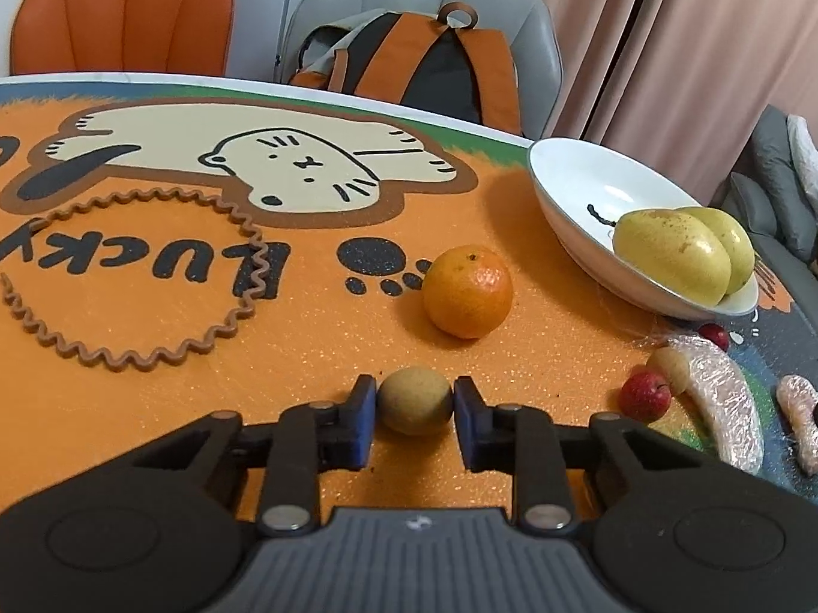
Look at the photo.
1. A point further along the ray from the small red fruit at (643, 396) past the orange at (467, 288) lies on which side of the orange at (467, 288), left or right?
left
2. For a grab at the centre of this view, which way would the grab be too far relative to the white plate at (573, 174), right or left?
left
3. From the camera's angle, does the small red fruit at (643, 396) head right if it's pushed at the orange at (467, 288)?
no
